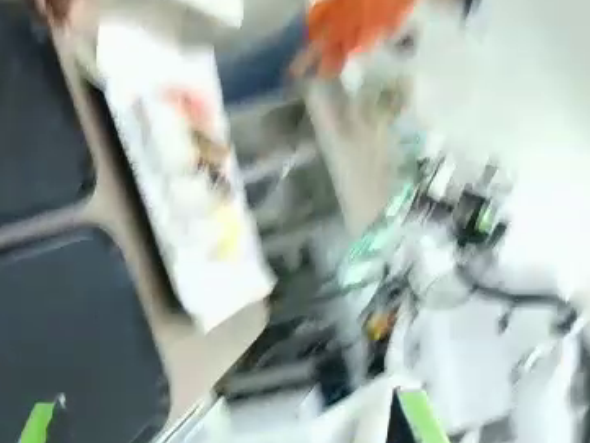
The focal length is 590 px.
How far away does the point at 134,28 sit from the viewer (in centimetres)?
80.8

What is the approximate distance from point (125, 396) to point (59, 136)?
1.008 feet

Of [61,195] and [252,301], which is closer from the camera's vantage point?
[61,195]

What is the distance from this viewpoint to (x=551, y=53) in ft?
9.563

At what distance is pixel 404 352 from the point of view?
7.242 ft

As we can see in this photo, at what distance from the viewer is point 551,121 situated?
9.918ft

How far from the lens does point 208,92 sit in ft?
3.080

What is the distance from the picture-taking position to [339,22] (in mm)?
1951

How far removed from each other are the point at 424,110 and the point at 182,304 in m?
2.720

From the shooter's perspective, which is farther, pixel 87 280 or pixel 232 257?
pixel 232 257

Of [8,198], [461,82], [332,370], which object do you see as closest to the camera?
[8,198]

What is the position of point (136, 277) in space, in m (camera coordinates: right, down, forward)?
(-0.194, 0.069, 0.708)

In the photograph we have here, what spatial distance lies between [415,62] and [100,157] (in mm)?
2775

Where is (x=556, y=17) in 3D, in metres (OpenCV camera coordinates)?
(1.387, -1.036, 2.758)

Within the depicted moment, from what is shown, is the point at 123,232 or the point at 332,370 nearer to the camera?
the point at 123,232

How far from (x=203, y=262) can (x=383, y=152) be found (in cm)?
204.7

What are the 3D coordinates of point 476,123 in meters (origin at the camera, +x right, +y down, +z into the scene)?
(1.018, -0.535, 3.171)

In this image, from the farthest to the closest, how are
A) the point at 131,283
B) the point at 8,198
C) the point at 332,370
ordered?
the point at 332,370, the point at 131,283, the point at 8,198

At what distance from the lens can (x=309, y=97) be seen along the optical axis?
189.7 centimetres

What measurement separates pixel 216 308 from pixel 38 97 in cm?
37.4

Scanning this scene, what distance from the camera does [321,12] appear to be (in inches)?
77.55

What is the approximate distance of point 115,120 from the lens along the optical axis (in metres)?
0.716

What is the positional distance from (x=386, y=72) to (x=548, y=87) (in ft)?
2.978
